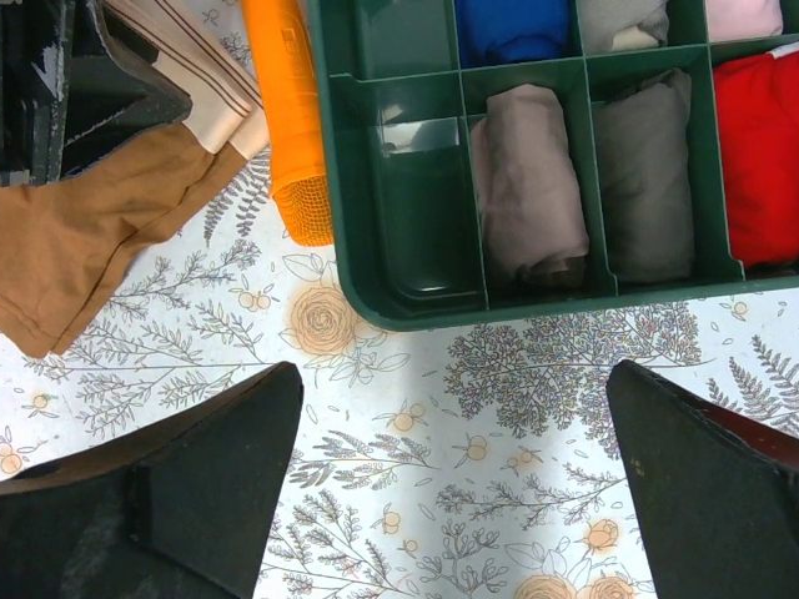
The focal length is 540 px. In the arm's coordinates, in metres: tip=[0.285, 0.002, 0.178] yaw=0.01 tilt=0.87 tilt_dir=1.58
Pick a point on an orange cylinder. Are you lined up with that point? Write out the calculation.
Orange cylinder: pixel (277, 31)
Spot straight below the gripper: (457, 334)
Offset right in the picture ≈ -0.094 m
Offset up in the picture ≈ 0.164 m
Picture right, in the arm's axes = (cos(yaw), sin(yaw)) = (cos(0.01), sin(0.01)) = (1.000, 0.010)
Picture up, in the arm's axes = (-sin(yaw), cos(yaw)) = (-0.010, 1.000)
Move = offset right × picture right + offset up × picture up = -0.094 × (1.000, 0.010) + 0.164 × (-0.010, 1.000) = (-0.096, 0.163) m
New position = tip + move = (0.285, 0.002) + (-0.096, 0.163) = (0.189, 0.165) m
Length of the move = √((-0.096)² + 0.163²) = 0.189 m
Lined up (within 0.02 m)? 0.189 ≥ 0.02, so no
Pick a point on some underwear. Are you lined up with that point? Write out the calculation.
Underwear: pixel (30, 248)
Spot straight below the gripper: (457, 334)
Offset right in the picture ≈ -0.252 m
Offset up in the picture ≈ 0.052 m
Picture right, in the arm's axes = (cos(yaw), sin(yaw)) = (cos(0.01), sin(0.01)) = (1.000, 0.010)
Picture up, in the arm's axes = (-sin(yaw), cos(yaw)) = (-0.010, 1.000)
Move = offset right × picture right + offset up × picture up = -0.252 × (1.000, 0.010) + 0.052 × (-0.010, 1.000) = (-0.253, 0.049) m
New position = tip + move = (0.285, 0.002) + (-0.253, 0.049) = (0.032, 0.051) m
Length of the move = √((-0.253)² + 0.049²) = 0.258 m
Lined up (within 0.02 m)? 0.258 ≥ 0.02, so no
